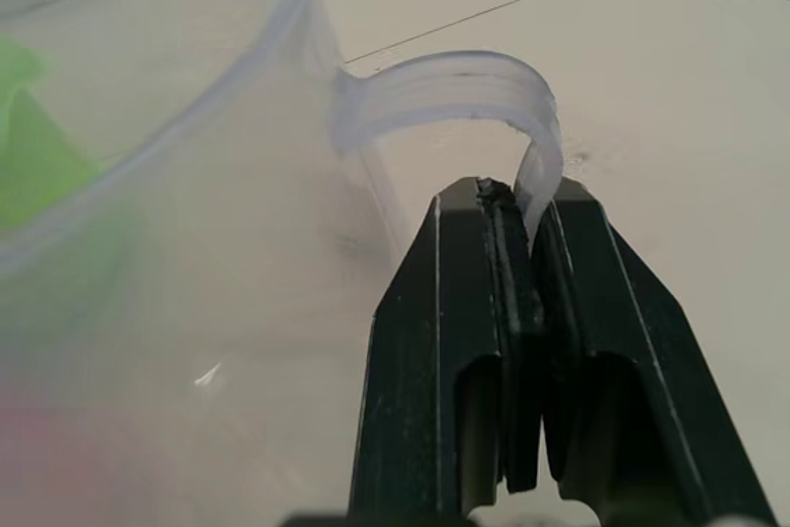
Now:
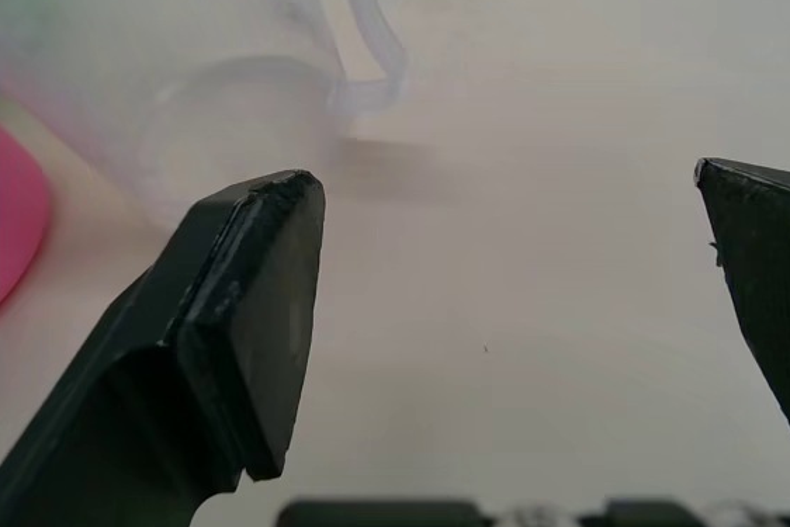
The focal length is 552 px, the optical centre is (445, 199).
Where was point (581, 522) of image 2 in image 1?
on the gripper
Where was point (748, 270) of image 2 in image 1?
on the gripper
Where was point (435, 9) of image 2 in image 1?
hidden
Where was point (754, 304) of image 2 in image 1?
on the gripper
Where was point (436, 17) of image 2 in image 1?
hidden
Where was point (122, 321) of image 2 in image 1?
on the gripper
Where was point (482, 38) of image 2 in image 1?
hidden
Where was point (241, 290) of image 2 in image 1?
on the gripper
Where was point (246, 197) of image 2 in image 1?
on the gripper
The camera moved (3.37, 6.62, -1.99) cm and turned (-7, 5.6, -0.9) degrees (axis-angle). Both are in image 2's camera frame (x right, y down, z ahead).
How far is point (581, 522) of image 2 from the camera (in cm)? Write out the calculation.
In image 1: it moves with the camera, so can't triangulate
Depth by eye ≈ 5.8 cm
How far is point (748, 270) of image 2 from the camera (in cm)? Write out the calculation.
In image 1: it moves with the camera, so can't triangulate
Depth by eye ≈ 8.2 cm
